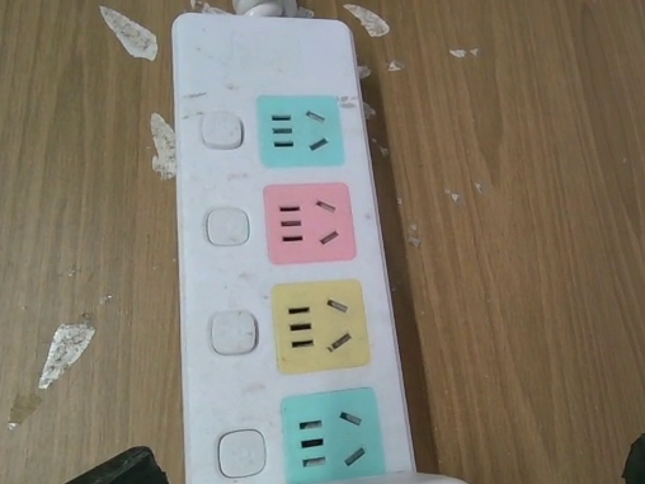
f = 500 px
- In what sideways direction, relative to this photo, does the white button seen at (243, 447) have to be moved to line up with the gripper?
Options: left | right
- right
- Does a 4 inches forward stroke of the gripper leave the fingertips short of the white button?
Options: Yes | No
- No
